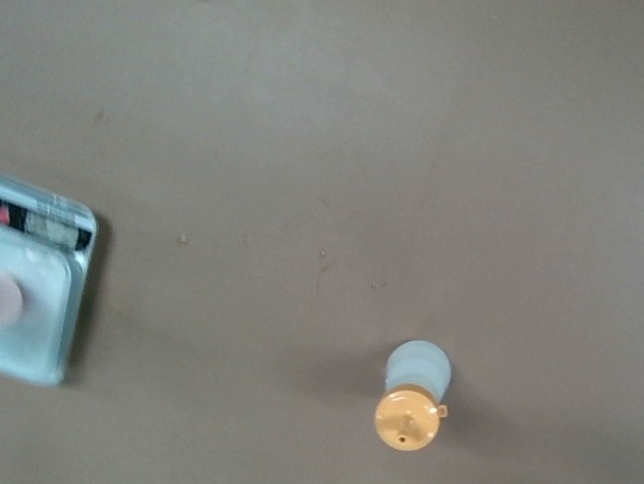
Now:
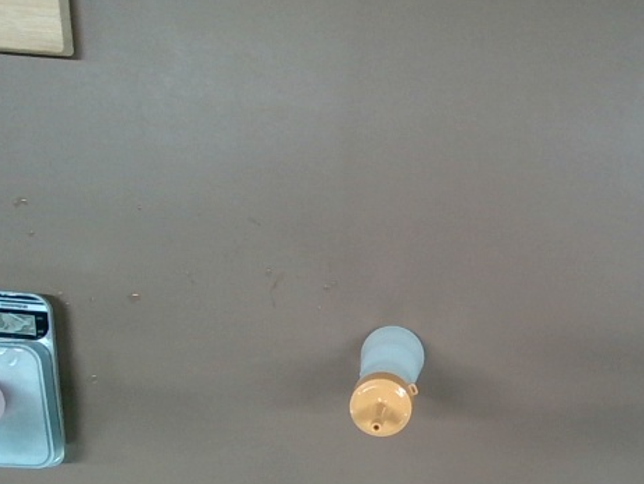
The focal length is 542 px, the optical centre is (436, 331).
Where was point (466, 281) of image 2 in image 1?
[512, 318]
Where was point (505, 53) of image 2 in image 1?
[614, 113]
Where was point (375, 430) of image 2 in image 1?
[400, 442]
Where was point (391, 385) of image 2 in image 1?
[422, 401]
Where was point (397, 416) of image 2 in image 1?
[421, 433]
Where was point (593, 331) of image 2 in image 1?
[620, 402]
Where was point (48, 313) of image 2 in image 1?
[92, 232]
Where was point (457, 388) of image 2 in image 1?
[472, 421]
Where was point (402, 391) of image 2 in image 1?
[432, 409]
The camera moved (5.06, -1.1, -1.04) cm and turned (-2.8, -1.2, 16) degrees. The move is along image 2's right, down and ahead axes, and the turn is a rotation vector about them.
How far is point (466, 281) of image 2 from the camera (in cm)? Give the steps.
Same point in image 1: (512, 318)
Lens distortion: small
Without the rotation = (512, 318) rotated by (2.8, 1.2, -16) degrees = (513, 270)
Disparity in x = 513 − 466 = 47 px
Pixels from centre = 513 − 436 = 77 px
Depth = (focal length × move right − pixels from centre × move ahead) / disparity = (542 × 5.06 − 77 × (-1.04)) / 47 = (2742.52 − (-80.08)) / 47 = 2822.6 / 47 = 60.1 cm
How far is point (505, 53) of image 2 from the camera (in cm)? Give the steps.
Same point in image 1: (614, 113)
Lens distortion: small
Without the rotation = (614, 113) rotated by (2.8, 1.2, -16) degrees = (558, 37)
Disparity in x = 558 − 505 = 53 px
Pixels from centre = 558 − 436 = 122 px
Depth = (focal length × move right − pixels from centre × move ahead) / disparity = (542 × 5.06 − 122 × (-1.04)) / 53 = (2742.52 − (-126.88)) / 53 = 2869.4 / 53 = 54.1 cm
